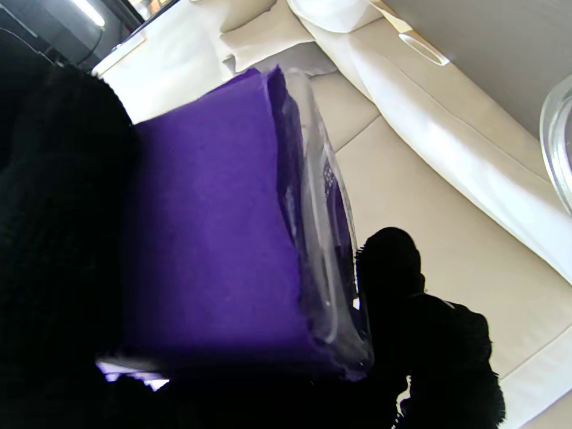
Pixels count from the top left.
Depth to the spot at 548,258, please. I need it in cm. 35.9 cm
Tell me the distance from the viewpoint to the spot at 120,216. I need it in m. 0.071 m
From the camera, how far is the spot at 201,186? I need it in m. 0.068 m
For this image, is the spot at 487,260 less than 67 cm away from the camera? yes
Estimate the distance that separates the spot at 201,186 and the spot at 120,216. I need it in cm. 2.1 cm
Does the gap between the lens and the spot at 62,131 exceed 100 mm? no
